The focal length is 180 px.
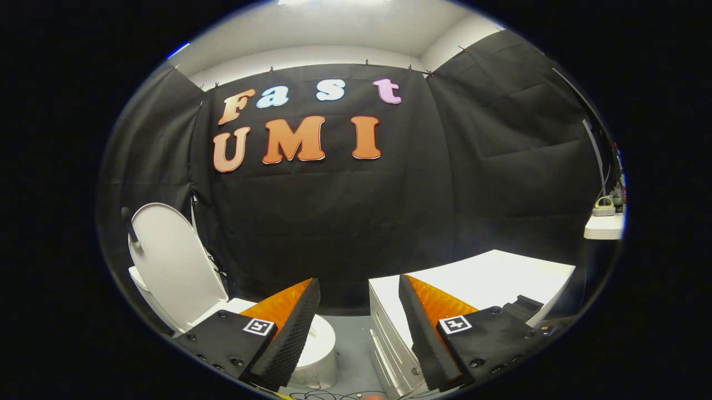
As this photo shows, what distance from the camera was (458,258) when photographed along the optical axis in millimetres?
1080

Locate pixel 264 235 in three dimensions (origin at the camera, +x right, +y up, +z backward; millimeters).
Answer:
(-602, -202, -1012)

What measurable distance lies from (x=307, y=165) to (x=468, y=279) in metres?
0.964

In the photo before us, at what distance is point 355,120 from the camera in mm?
988

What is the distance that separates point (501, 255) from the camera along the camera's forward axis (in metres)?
0.495

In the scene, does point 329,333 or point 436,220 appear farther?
point 436,220

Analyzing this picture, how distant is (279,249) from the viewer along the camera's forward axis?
102.8cm

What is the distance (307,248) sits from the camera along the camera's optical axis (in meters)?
1.030

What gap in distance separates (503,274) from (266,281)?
1.347m

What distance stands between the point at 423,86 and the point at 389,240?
1329mm

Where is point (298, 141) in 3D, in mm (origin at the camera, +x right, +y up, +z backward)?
(-366, 440, -959)

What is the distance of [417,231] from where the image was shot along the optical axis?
1065 mm

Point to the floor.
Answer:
(322, 395)

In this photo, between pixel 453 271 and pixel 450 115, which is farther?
pixel 450 115

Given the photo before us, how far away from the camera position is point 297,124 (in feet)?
3.128

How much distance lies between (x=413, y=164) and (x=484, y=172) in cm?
43.9

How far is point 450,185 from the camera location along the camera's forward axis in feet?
3.480
